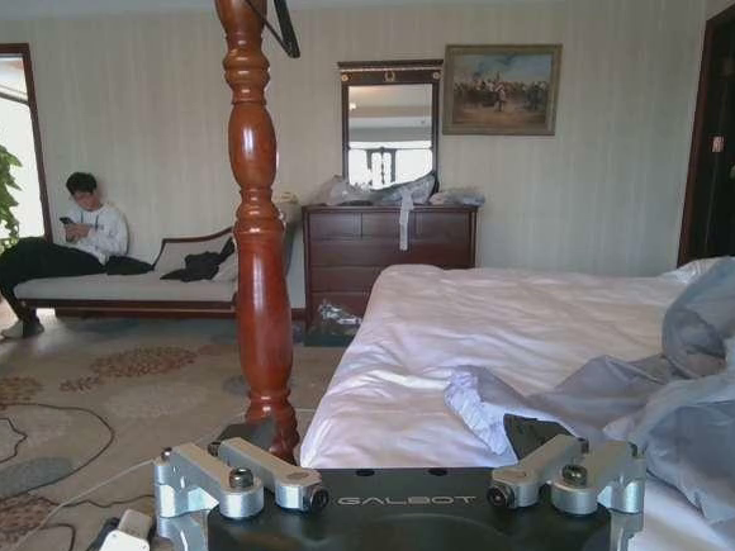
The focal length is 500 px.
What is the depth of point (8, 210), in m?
5.020
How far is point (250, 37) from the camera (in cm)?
78.3
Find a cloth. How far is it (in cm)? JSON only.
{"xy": [107, 240], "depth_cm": 380.6}
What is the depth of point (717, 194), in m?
3.438
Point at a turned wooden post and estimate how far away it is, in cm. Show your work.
Location: (265, 317)
Edge pixels: (235, 231), (283, 228)
Size in pixels = √((283 - 235)² + (231 - 228)²) = 48 px
Physical size ≈ 8.0 cm
Depth = focal length × physical size / size in pixels = 500 × 8.0 / 48 = 83.3 cm
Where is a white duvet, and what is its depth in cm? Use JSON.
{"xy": [524, 326], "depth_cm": 97.6}
